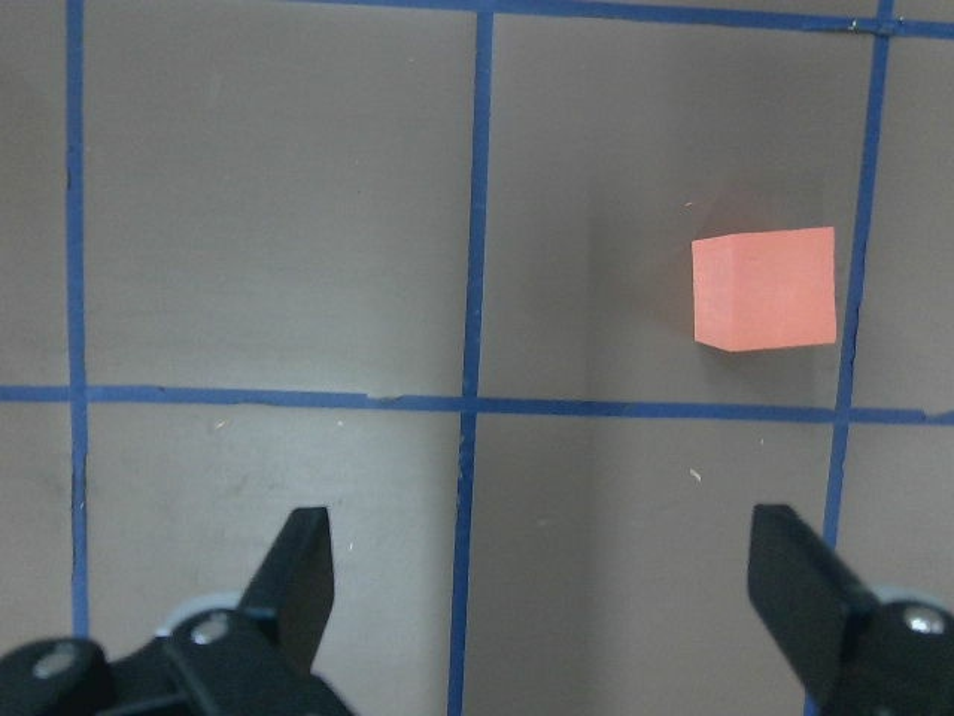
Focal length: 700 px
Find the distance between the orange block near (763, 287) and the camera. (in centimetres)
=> About 37.7 cm from the camera.
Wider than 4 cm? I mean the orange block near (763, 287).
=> yes
